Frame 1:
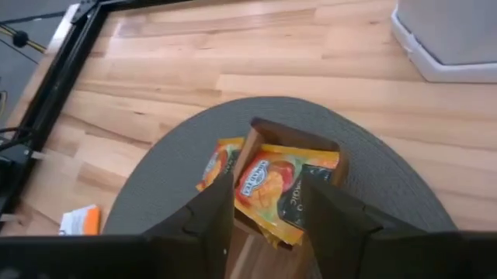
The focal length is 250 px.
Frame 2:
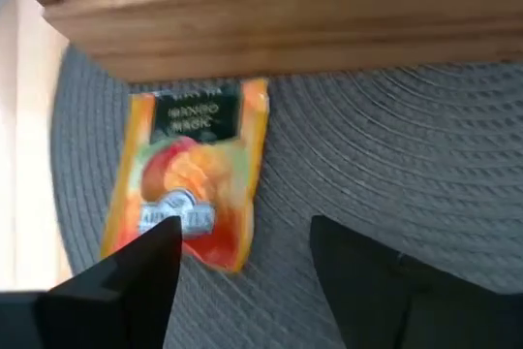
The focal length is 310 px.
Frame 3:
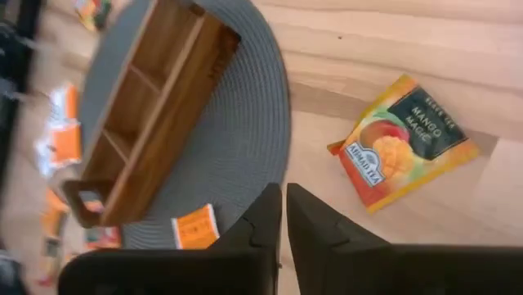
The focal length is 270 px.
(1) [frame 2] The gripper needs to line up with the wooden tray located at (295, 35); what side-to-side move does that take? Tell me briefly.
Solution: Approximately 15 mm right.
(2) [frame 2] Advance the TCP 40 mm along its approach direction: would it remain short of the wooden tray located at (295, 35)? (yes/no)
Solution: No
